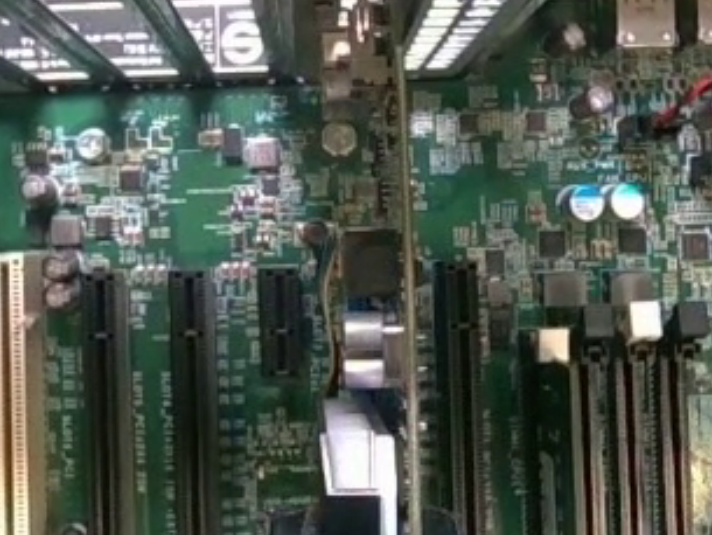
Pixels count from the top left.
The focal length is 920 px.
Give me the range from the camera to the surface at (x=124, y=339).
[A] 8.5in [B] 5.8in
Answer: A
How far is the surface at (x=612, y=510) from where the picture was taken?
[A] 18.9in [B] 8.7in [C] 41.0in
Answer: B
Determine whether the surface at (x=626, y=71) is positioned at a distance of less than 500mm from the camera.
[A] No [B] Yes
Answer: B
